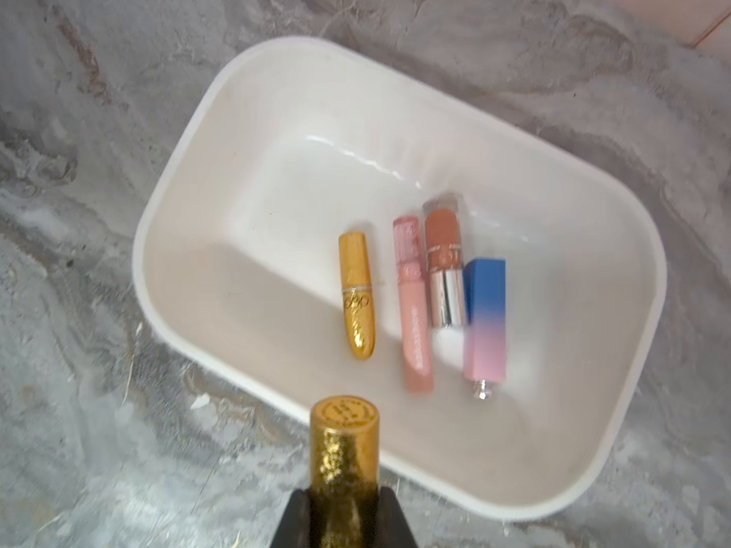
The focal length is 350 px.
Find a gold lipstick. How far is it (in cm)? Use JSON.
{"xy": [345, 416], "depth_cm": 8.4}
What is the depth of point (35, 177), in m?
0.248
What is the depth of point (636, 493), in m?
0.224
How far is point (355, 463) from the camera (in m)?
0.081
